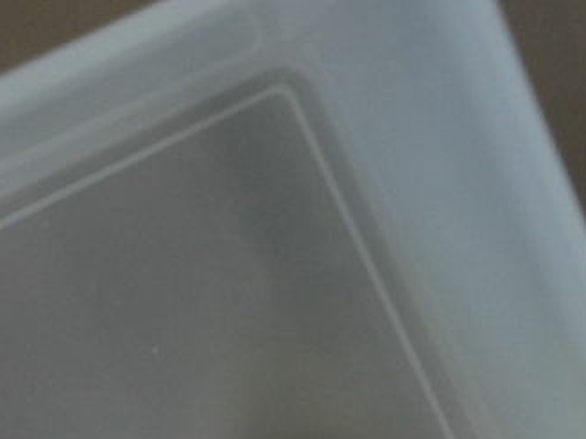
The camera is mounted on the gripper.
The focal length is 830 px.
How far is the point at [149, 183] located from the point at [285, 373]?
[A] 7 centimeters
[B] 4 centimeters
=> A
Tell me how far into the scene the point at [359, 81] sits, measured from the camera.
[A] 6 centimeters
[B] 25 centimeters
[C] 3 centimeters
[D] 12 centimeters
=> B
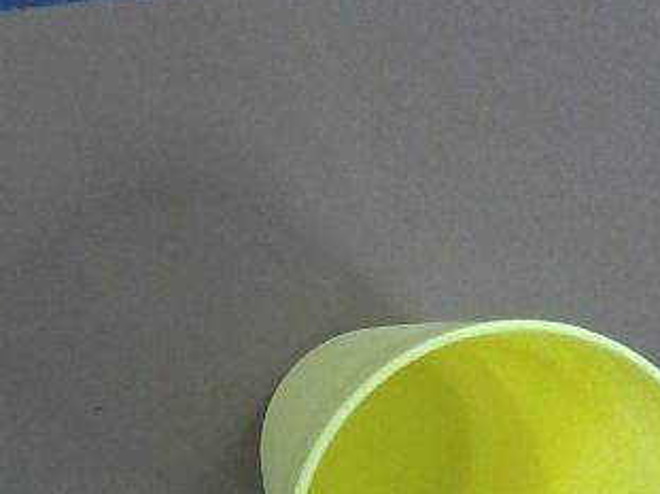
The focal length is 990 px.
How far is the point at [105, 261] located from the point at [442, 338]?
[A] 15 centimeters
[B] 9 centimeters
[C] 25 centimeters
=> B
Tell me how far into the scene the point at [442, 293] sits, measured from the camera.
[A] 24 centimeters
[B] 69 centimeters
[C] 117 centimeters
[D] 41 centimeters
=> A
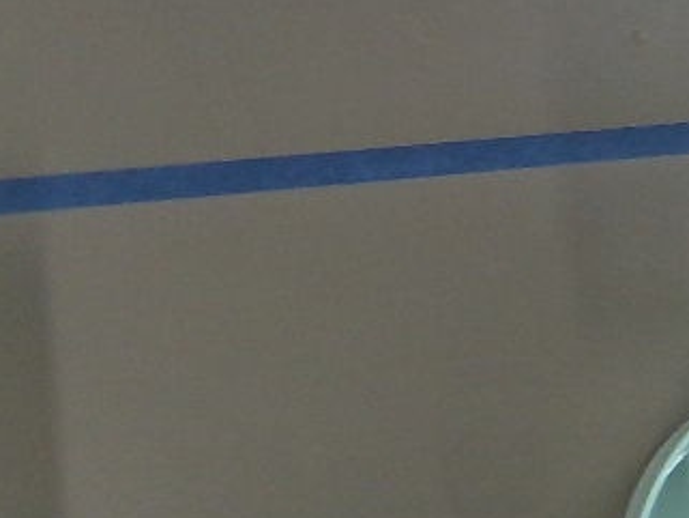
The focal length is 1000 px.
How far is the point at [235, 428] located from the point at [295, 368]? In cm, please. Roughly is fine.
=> 2 centimeters
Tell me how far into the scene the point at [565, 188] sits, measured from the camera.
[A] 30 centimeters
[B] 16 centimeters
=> A
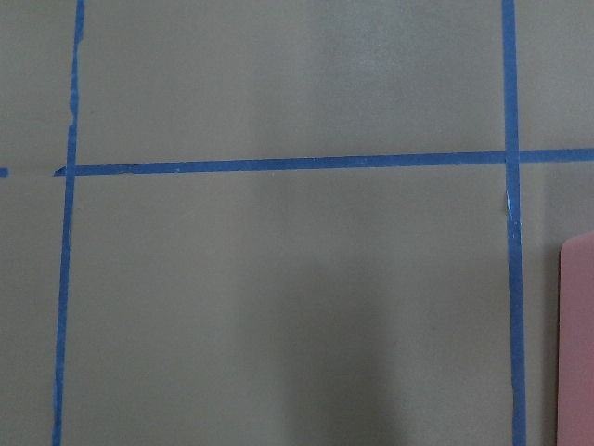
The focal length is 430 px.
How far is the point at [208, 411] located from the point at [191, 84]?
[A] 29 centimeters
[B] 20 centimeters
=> A
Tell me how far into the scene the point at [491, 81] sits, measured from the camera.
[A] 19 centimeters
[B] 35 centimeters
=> B
